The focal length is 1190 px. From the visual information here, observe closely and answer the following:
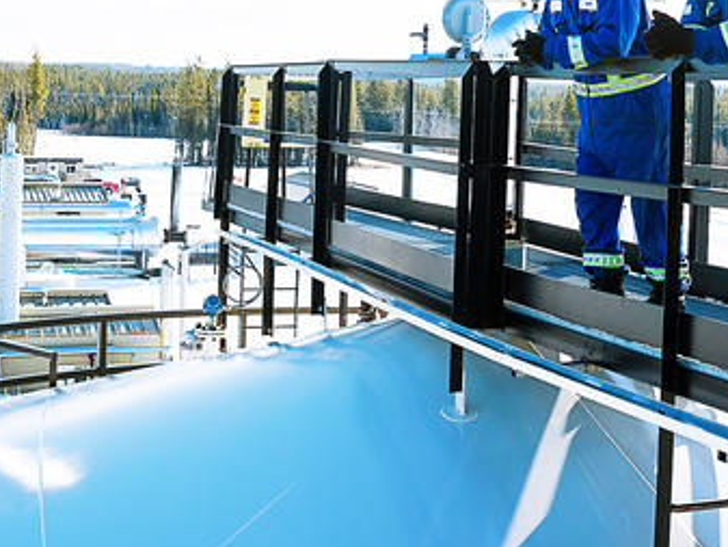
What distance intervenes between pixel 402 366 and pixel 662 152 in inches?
60.0

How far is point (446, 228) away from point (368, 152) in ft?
6.88

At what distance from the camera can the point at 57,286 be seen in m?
30.5

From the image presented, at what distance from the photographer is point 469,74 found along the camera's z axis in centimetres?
484

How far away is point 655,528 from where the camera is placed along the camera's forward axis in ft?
14.2

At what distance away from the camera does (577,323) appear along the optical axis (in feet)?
15.3

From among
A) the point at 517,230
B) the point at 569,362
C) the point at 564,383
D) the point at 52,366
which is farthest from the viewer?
the point at 52,366

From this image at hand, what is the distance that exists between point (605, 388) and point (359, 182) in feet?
17.6

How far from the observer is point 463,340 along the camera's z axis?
4810 mm

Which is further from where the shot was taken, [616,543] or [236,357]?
[236,357]

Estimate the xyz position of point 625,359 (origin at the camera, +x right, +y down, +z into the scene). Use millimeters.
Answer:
(933, 308, 4455)

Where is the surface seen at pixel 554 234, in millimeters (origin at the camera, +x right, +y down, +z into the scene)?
(1077, -228, 6979)

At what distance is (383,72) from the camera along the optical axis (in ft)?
18.5

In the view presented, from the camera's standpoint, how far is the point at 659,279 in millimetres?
5154

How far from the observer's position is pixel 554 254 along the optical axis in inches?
266

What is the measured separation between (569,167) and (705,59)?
3759 mm

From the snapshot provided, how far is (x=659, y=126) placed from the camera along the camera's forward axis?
527cm

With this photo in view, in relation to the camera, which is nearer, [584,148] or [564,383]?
[564,383]

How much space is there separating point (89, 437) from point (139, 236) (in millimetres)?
30778

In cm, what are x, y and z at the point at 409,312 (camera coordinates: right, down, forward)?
(19, 17, 527)

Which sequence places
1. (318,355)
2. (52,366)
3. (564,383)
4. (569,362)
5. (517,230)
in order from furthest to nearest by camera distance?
(52,366)
(517,230)
(318,355)
(569,362)
(564,383)

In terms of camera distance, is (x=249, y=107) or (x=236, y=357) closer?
(x=236, y=357)

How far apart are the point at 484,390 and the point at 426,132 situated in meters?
3.85
